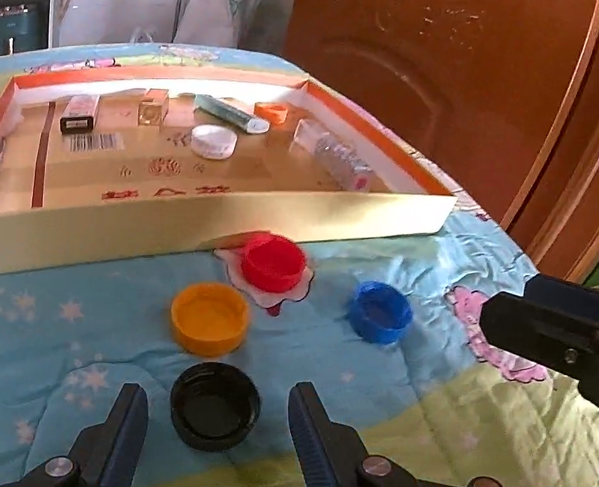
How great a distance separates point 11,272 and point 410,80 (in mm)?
771

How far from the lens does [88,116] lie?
0.754 feet

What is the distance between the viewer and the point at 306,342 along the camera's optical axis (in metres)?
0.159

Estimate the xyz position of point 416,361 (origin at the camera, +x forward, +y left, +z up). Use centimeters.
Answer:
(17.0, -5.7, -5.3)

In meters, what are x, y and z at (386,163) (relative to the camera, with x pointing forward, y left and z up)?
(0.313, -0.075, 0.067)

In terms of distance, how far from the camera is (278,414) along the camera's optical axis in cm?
12.9

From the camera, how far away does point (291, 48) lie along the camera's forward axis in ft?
3.437

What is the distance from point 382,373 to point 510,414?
8.0 centimetres

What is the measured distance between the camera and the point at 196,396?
0.384 ft

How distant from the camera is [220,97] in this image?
14.25 inches

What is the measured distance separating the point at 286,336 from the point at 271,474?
6.0 cm

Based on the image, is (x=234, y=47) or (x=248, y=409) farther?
(x=234, y=47)

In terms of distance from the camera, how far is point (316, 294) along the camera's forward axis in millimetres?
183

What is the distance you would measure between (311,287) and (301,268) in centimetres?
1.3

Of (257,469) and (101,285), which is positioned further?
(101,285)

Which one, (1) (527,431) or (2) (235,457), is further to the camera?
(1) (527,431)

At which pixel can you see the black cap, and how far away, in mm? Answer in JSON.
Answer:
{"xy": [215, 404], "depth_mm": 118}

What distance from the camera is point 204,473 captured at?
4.09 inches
